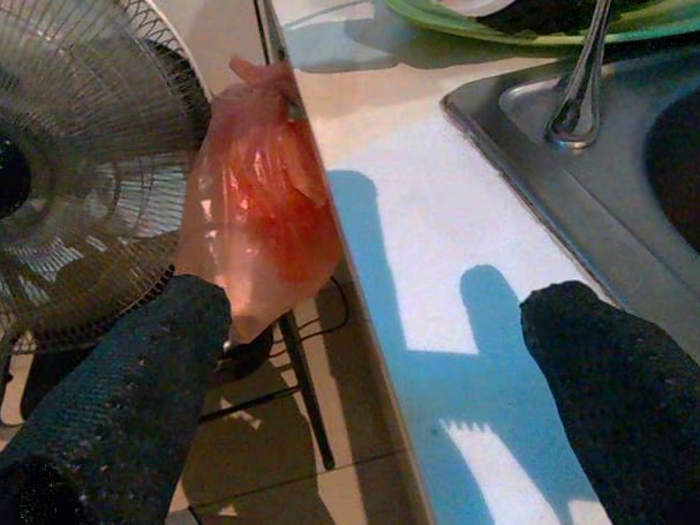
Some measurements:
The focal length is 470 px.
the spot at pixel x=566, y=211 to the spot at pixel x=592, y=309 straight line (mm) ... 90
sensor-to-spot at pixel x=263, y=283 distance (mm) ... 496
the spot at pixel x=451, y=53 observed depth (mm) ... 271
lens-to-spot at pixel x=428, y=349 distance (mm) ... 136
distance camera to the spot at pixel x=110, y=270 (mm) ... 543
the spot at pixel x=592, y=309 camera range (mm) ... 82
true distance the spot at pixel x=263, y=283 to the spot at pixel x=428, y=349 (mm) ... 379
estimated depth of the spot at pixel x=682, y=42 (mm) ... 222
